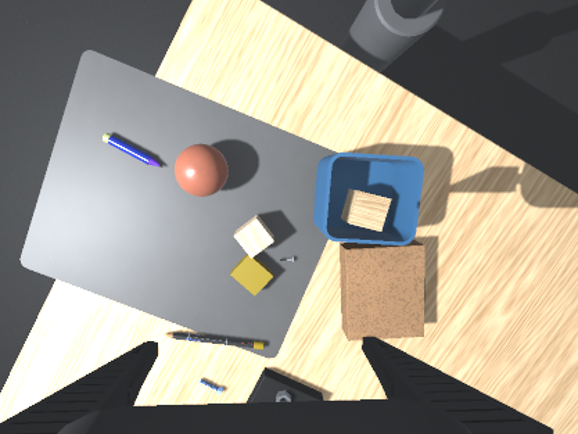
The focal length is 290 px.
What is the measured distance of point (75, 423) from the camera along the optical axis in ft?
0.204

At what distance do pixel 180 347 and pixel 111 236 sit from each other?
194mm

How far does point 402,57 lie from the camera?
122.8cm

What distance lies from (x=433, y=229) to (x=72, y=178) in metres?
0.513

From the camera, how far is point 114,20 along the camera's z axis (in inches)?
43.94

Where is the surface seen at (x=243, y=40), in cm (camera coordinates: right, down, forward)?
(-6.0, -23.1, 37.9)

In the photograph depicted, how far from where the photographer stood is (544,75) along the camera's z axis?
1.283 m

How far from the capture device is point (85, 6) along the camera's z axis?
1100mm

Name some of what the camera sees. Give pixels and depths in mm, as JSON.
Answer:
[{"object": "block", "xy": [251, 273], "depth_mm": 406}, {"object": "pencil", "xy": [216, 340], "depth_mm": 429}, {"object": "ball", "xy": [201, 169], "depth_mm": 336}, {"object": "bin", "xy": [370, 180], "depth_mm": 417}, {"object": "box", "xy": [381, 290], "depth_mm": 408}, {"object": "marker", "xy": [130, 150], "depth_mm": 376}]

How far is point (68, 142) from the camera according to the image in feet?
1.246

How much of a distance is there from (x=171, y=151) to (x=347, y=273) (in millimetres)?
290

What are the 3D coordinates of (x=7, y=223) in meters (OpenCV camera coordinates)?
(-1.233, 0.031, 1.203)

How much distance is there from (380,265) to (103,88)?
1.440 ft

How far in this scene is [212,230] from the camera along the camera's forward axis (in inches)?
16.29

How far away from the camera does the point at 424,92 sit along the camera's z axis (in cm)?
125.6
